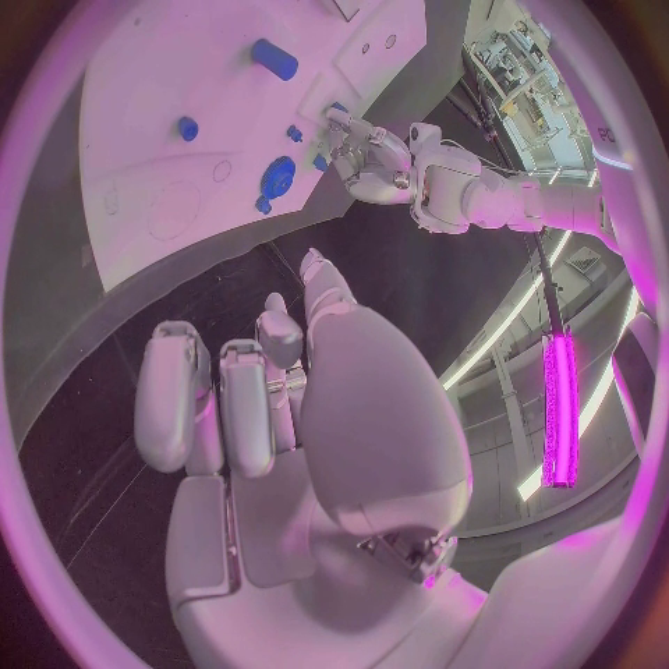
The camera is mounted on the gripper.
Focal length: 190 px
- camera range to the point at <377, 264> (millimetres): 1026
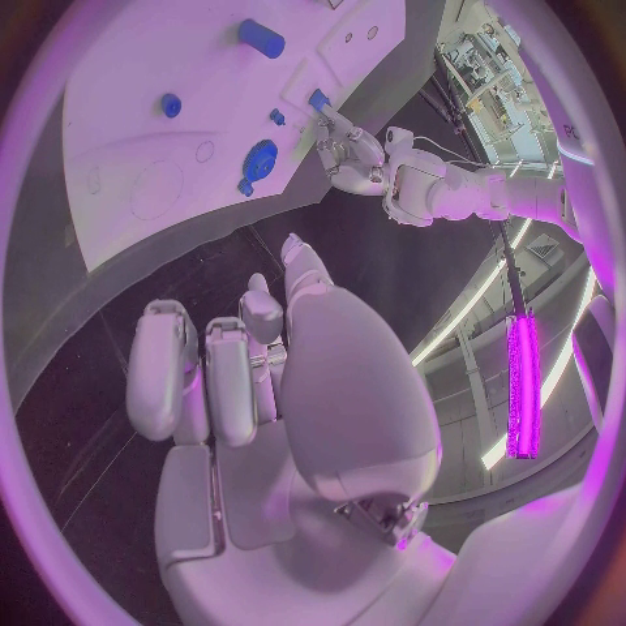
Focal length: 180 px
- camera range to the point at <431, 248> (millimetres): 953
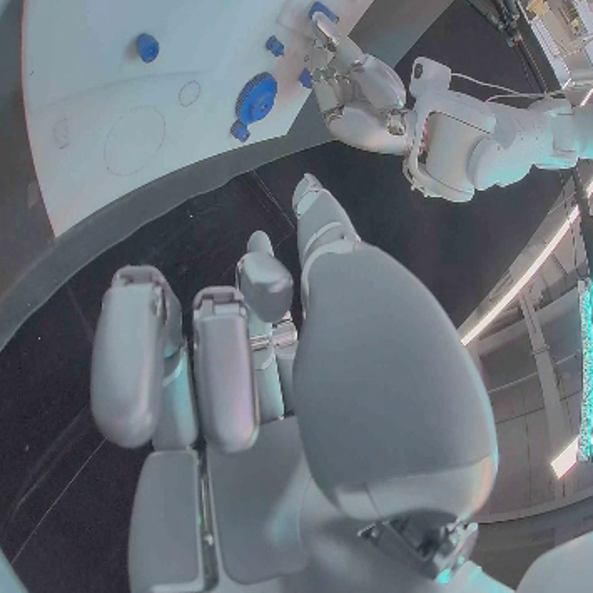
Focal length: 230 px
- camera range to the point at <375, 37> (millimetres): 309
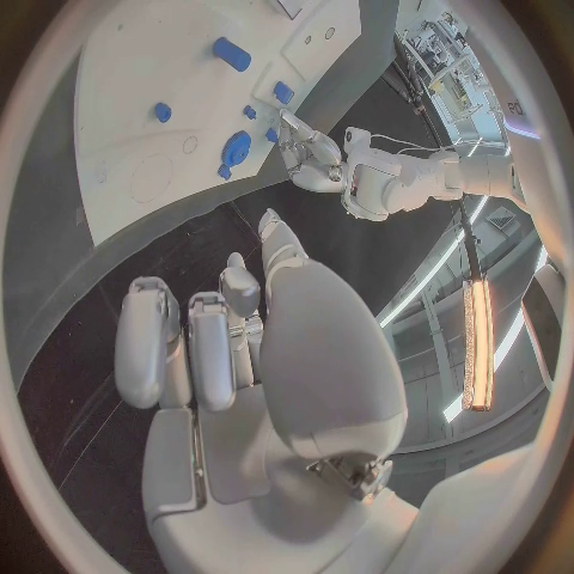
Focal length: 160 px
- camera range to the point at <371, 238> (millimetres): 1021
